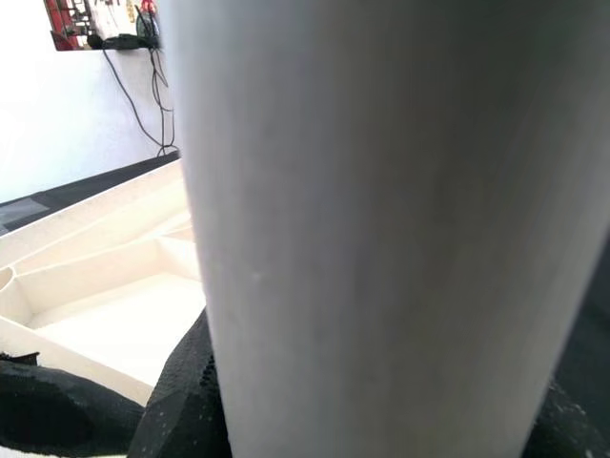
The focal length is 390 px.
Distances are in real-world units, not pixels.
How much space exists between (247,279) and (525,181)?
0.123 feet

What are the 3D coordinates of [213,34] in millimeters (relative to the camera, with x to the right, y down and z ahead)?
(-10, -21, 42)

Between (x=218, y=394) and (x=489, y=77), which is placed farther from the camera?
(x=218, y=394)

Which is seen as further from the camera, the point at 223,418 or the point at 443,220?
the point at 223,418

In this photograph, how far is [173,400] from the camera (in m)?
0.065

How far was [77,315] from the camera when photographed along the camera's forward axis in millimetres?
310

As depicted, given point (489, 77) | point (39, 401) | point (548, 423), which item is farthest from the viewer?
point (39, 401)

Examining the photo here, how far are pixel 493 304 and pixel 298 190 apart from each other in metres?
0.030

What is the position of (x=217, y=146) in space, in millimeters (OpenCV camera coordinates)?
(-11, -10, 48)

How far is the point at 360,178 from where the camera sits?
4.5cm

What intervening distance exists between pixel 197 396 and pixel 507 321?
5.0 centimetres

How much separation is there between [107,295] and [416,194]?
0.344m

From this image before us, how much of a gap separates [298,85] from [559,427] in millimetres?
69

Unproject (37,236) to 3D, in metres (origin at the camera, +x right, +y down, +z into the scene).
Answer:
(-0.244, 0.011, 0.352)

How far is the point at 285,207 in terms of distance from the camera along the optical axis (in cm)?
4.8

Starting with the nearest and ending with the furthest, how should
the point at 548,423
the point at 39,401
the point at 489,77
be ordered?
1. the point at 489,77
2. the point at 548,423
3. the point at 39,401

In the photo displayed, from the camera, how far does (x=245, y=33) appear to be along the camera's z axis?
0.135ft

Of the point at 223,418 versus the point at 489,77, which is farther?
the point at 223,418

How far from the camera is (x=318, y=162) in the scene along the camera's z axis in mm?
45

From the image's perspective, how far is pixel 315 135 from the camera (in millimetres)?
44

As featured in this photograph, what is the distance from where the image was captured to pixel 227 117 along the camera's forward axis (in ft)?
0.150

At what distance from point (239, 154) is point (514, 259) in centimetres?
3.7

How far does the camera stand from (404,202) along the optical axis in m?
0.046
